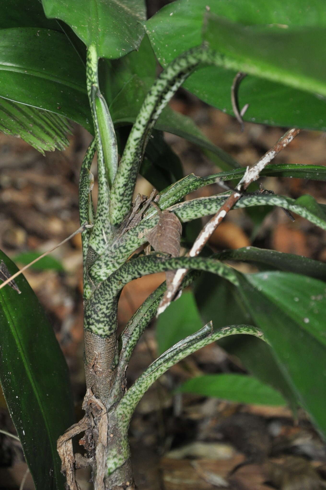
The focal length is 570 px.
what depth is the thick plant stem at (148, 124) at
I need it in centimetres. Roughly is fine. The depth is 43 centimetres.
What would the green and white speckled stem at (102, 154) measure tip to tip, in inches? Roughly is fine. I'd put the green and white speckled stem at (102, 154) at 7 inches.
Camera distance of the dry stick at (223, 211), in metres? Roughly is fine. Around 0.44 metres.
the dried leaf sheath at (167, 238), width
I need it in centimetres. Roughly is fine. 3 centimetres
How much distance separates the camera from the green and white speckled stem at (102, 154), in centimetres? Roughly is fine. Depth: 46 centimetres.
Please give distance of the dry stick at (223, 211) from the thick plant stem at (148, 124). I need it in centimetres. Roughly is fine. Close to 9 centimetres.
